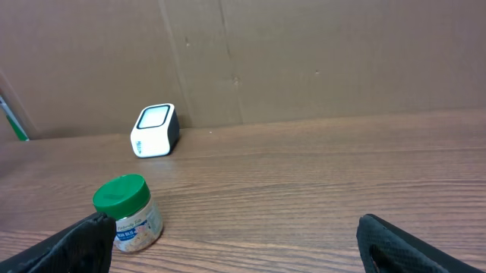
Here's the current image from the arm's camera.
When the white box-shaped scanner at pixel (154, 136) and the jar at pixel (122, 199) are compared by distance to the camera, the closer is the jar.
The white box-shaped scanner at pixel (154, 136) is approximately 10.8 cm in width.
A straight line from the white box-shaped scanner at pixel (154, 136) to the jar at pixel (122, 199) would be 26.9 cm long.
